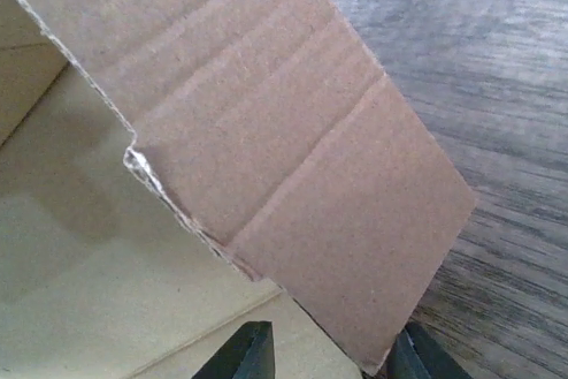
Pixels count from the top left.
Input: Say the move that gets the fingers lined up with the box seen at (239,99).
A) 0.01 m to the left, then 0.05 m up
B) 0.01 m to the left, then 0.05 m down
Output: A)
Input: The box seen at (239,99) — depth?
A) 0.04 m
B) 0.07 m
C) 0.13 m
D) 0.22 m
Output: B)
